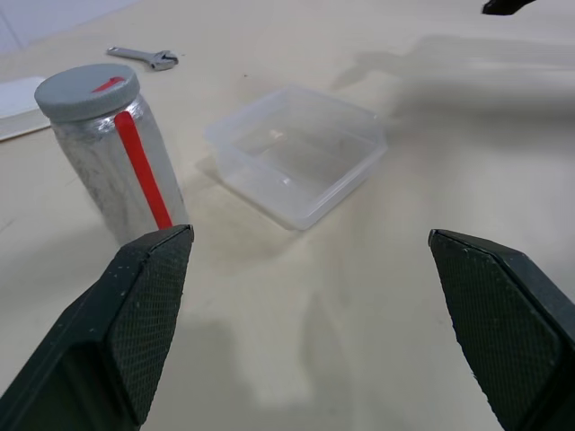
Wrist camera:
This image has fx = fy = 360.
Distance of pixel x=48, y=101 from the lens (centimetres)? 13.6cm
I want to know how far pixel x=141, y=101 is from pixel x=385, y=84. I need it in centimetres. 26.4cm
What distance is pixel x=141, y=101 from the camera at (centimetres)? 15.5cm
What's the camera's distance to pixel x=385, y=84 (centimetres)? 34.8cm
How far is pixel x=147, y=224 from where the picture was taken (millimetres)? 192mm
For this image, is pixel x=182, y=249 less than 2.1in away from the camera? nope
